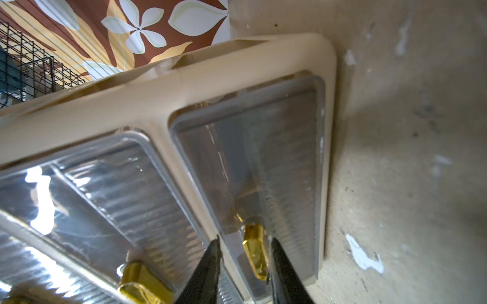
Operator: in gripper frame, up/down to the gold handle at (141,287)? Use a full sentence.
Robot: The vertical component of the gold handle at (141,287)'s offset from the gripper axis, in the wrist image, is 2.0 cm down.
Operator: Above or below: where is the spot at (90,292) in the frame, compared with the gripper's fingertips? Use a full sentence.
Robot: In the frame, the spot at (90,292) is below the gripper's fingertips.
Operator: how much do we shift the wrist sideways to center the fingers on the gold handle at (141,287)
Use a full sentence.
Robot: Centering the tool tip on the gold handle at (141,287) calls for a sideways translation of 5.8 cm left.
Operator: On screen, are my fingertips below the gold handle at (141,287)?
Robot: No.
